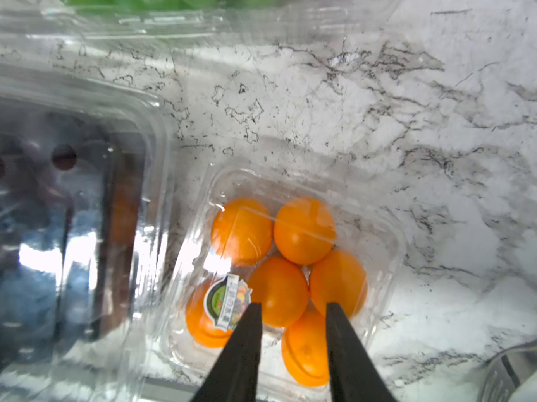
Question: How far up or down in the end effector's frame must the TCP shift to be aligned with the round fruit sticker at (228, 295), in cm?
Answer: 2.0 centimetres down

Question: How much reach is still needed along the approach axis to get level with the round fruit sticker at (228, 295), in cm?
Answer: 2.7 centimetres

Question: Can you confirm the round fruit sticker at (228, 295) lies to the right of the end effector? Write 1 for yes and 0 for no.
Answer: 0

